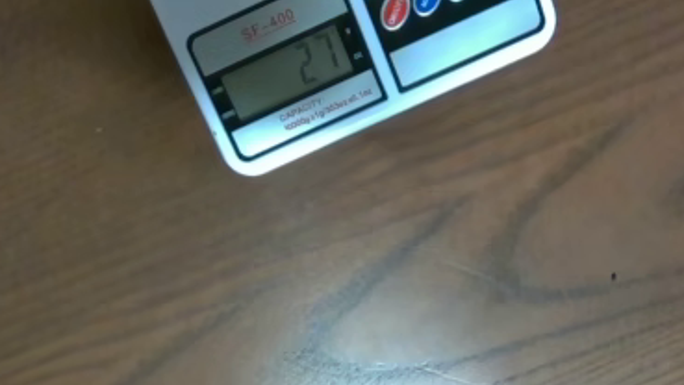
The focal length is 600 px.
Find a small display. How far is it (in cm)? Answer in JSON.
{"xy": [306, 65], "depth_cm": 24.8}
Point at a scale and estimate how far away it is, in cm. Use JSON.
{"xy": [323, 34], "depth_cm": 24.5}
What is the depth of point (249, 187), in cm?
27.1
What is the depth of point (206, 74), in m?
0.245
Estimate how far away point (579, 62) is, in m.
0.265
